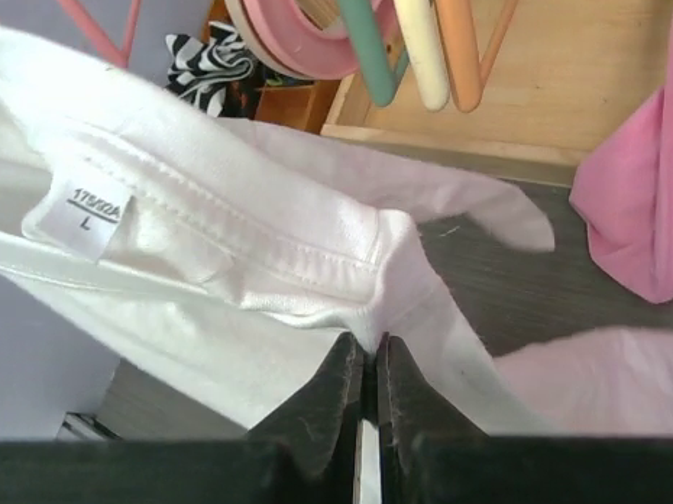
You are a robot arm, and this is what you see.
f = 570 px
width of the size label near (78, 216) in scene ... 0.7 inches
